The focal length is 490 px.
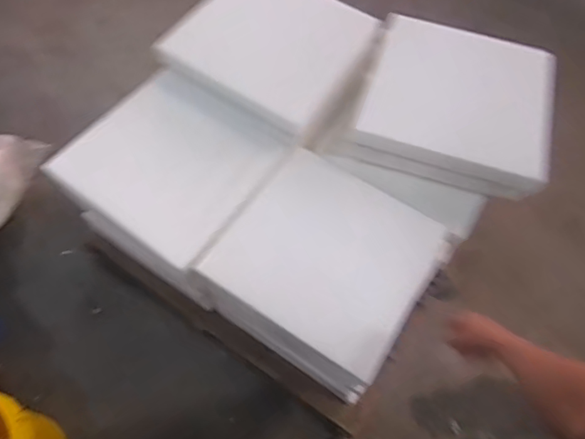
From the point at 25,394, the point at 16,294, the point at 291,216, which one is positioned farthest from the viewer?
the point at 16,294

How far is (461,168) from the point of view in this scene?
122.1cm

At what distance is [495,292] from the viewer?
1.636 metres

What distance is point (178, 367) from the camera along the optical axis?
1.331 metres

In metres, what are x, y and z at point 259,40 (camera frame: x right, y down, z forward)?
(-0.096, -0.516, 1.422)

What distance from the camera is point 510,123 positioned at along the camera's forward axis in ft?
4.249

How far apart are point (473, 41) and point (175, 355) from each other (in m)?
1.143

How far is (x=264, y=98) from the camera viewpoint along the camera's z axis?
4.864ft

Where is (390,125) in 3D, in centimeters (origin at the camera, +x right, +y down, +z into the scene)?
(28.9, -27.9, 145.7)

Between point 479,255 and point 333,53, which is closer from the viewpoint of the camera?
point 333,53

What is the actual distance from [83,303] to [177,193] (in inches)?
20.97

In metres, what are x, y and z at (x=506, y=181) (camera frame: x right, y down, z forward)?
(0.504, -0.089, 1.159)

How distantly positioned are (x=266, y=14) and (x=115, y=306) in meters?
0.931

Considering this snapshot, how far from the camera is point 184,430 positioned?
4.264 ft

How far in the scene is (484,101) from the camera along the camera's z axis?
131.2 cm

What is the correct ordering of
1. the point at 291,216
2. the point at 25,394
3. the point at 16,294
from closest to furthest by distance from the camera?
the point at 291,216, the point at 25,394, the point at 16,294

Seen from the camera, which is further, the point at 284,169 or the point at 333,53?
the point at 333,53

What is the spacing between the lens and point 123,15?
2038 millimetres

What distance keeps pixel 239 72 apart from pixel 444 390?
1.093m

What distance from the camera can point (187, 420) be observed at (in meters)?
1.304

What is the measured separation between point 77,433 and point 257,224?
72.7cm

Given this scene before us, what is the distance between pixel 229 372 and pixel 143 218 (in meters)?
0.495

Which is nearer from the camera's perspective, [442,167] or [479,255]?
[442,167]
